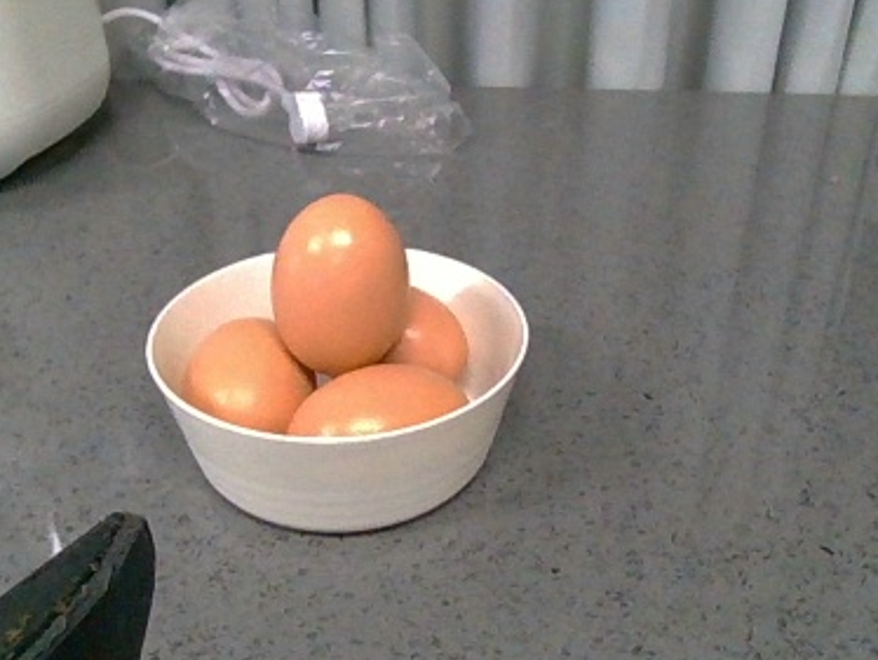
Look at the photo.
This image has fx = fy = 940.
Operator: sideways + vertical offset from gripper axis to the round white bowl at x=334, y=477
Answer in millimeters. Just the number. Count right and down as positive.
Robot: -38, 93
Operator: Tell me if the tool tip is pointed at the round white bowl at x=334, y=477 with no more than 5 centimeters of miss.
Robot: nope
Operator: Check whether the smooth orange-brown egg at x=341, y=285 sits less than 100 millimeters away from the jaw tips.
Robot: nope
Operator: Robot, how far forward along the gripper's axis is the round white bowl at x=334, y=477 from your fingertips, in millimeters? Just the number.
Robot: 127
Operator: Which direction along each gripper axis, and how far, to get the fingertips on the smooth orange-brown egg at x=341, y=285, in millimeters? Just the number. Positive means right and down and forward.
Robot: -38, 56, 170
